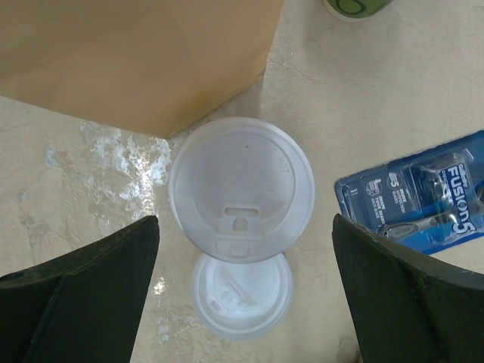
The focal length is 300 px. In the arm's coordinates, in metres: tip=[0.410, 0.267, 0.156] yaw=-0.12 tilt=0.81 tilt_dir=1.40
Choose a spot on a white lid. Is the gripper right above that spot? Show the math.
White lid: pixel (243, 179)
Where the gripper would land: (243, 214)
Gap right in the image ~ 0.000 m
Gap up in the image ~ 0.020 m
Image right, in the arm's axes = (cos(yaw), sin(yaw)) = (cos(-0.12), sin(-0.12)) = (0.993, -0.120)
Image up, in the arm's axes = (-sin(yaw), cos(yaw)) = (0.120, 0.993)
Move = gap right * image right + gap up * image up = 0.000 * (0.993, -0.120) + 0.020 * (0.120, 0.993) = (0.002, 0.020) m
Target = tip + move = (0.410, 0.267) + (0.002, 0.020) = (0.412, 0.287) m
Distance to move = sqrt(0.002**2 + 0.020**2) = 0.02010 m
Lined up (within 0.02 m)? 0.02010 >= 0.02, so no
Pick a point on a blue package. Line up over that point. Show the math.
Blue package: pixel (420, 200)
Where the gripper would land: (243, 214)
Gap right in the image ~ 0.179 m
Gap up in the image ~ -0.006 m (measured in the arm's xy plane; from this camera angle, the point appears above the landing spot)
Image right, in the arm's axes = (cos(yaw), sin(yaw)) = (cos(-0.12), sin(-0.12)) = (0.993, -0.120)
Image up, in the arm's axes = (-sin(yaw), cos(yaw)) = (0.120, 0.993)
Move = gap right * image right + gap up * image up = 0.179 * (0.993, -0.120) + (-0.006) * (0.120, 0.993) = (0.177, -0.027) m
Target = tip + move = (0.410, 0.267) + (0.177, -0.027) = (0.587, 0.240) m
Distance to move = sqrt(0.177**2 + (-0.027)**2) = 0.179 m
Lined up before moving (within 0.02 m)? 0.179 >= 0.02, so no
